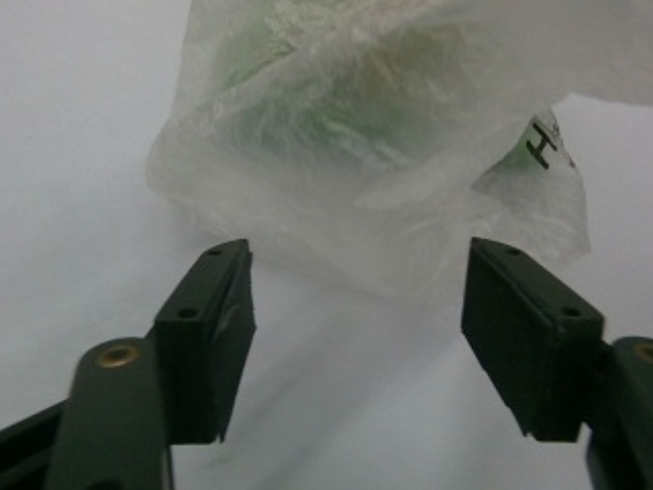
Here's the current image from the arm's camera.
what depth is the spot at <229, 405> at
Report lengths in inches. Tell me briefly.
3.2 inches from the camera.
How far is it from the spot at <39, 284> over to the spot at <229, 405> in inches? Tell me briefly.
Estimated: 4.2 inches.
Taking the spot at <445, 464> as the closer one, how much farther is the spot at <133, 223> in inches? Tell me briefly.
1.2 inches more distance.
